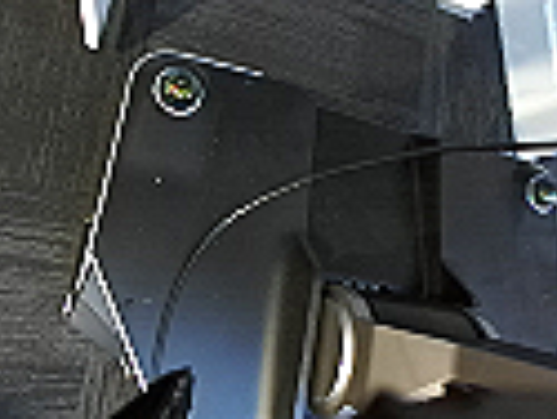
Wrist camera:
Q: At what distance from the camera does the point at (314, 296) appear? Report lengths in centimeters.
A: Close to 41.1 centimeters.
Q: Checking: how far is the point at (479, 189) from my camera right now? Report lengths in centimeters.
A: The camera is 59.4 centimeters from the point at (479, 189).
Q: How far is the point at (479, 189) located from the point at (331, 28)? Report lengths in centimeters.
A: I get 46.5 centimeters.
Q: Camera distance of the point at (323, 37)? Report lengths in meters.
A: About 0.842 meters from the camera.
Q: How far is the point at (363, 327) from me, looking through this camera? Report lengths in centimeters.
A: About 36.0 centimeters from the camera.
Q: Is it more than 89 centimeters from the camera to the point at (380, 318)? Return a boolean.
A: False
